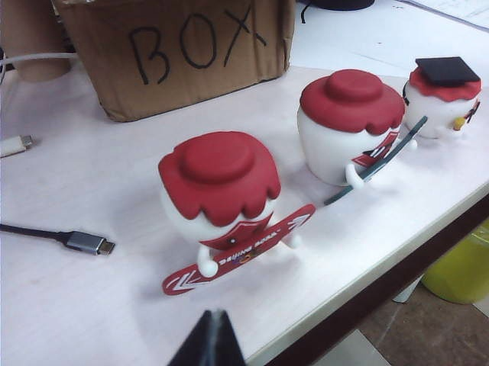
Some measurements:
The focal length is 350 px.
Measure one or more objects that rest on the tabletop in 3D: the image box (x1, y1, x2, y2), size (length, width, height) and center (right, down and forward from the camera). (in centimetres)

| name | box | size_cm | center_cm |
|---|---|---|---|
| red and white figurine | [158, 132, 315, 295] | [8.1, 5.4, 7.5] | [-0.4, 2.0, 19.0] |

